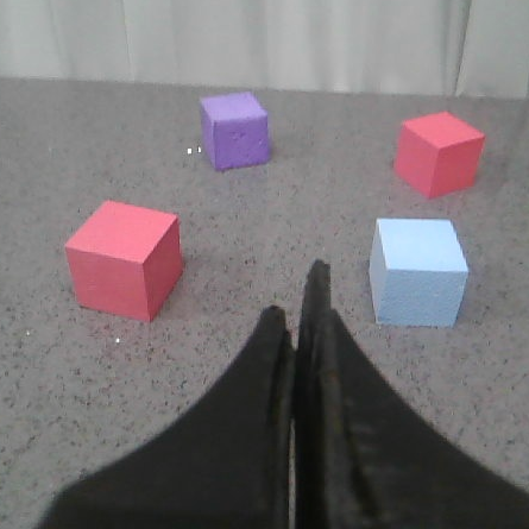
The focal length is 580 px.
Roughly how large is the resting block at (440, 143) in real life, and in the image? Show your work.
True span ≈ 9.3 cm
Edges: (427, 196), (448, 113)
Span in pixels = √((448 − 427)² + (196 − 113)²) = 86 px
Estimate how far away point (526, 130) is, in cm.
73.1
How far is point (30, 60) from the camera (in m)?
0.79
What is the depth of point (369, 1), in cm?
73.5
